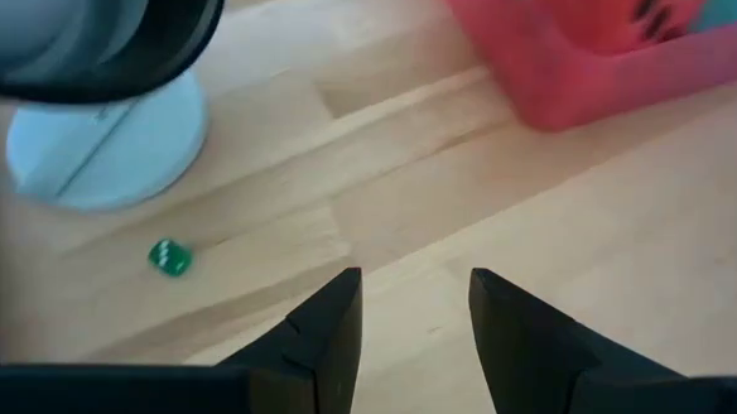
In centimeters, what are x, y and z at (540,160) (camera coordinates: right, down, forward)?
(10.4, -2.8, 24.5)

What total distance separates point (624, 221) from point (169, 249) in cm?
24.7

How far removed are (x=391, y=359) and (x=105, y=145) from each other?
187 millimetres

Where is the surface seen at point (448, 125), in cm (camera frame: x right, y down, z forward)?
(5.0, -5.0, 25.4)

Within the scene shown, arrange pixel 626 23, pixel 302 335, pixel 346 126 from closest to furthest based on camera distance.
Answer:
pixel 302 335, pixel 626 23, pixel 346 126

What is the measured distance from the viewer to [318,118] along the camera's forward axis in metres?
0.252

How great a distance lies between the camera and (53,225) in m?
0.214

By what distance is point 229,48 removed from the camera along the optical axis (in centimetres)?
27.5

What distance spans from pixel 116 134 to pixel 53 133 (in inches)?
1.35

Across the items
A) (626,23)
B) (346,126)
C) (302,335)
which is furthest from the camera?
(346,126)

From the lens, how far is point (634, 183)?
0.241 metres

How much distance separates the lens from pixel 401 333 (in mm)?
196

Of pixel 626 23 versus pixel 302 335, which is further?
pixel 626 23

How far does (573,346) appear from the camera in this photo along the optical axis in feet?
0.210

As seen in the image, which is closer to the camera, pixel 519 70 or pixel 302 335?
pixel 302 335

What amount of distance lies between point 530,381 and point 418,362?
128 millimetres

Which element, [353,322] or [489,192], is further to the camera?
[489,192]

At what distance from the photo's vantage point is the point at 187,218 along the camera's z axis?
0.717 ft

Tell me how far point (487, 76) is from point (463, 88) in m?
0.021

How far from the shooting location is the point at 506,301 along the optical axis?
82 mm

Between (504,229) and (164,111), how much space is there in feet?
0.667

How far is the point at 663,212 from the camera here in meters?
0.233

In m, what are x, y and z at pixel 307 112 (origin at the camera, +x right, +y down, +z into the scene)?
(-0.038, -0.058, 0.254)
